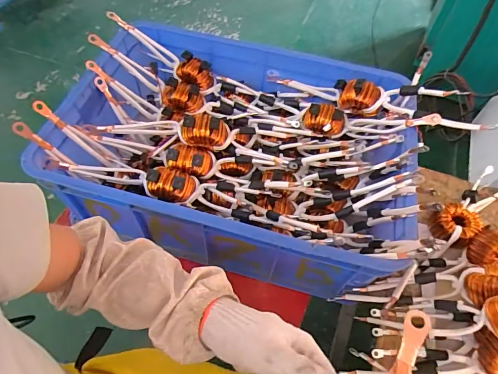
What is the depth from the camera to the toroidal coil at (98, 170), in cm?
58.6
